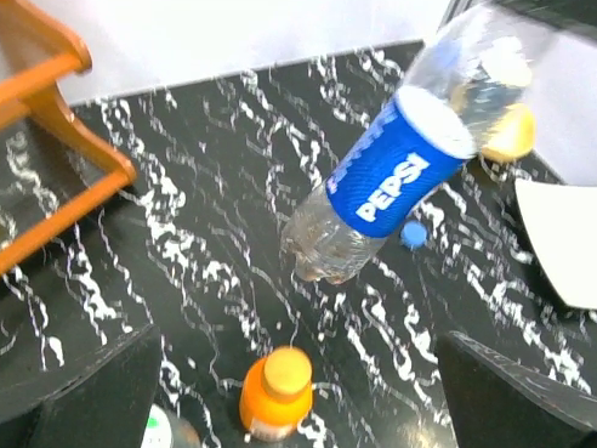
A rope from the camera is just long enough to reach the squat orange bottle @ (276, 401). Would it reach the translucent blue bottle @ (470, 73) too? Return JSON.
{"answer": "yes"}
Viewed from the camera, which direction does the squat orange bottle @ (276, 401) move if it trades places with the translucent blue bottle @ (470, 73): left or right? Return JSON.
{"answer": "right"}
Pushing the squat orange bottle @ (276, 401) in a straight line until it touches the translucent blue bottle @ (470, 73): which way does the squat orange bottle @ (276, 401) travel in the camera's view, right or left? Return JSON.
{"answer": "right"}
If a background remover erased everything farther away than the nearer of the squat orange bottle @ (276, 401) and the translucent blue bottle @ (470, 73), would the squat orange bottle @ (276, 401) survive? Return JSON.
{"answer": "no"}
